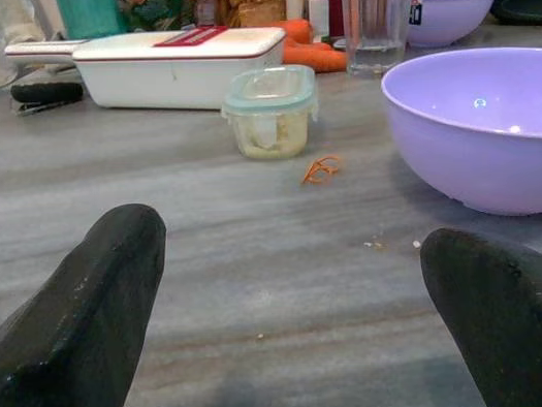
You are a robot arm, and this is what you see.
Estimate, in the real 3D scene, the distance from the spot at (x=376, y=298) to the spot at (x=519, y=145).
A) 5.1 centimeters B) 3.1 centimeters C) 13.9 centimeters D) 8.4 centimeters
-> D
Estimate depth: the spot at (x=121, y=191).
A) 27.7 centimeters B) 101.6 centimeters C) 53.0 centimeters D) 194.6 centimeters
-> A
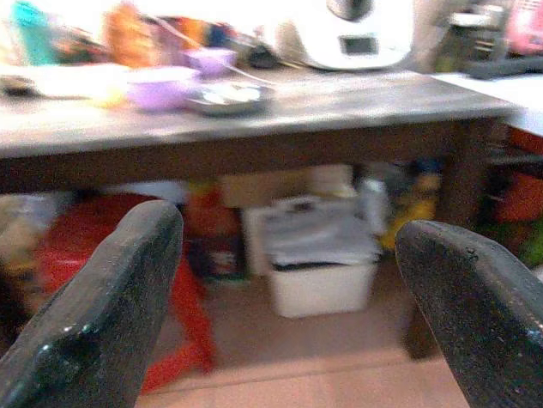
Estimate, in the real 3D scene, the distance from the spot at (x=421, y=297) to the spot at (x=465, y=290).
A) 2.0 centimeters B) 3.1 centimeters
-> A
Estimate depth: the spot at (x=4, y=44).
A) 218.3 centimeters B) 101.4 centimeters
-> B
